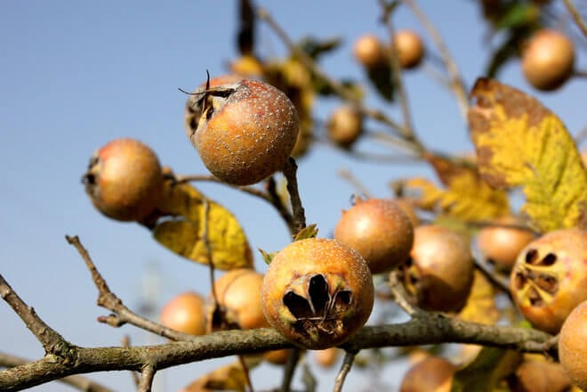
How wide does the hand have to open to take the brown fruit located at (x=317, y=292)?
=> Something like 3.0 cm.
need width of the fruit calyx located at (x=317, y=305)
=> Looks like 1.7 cm.
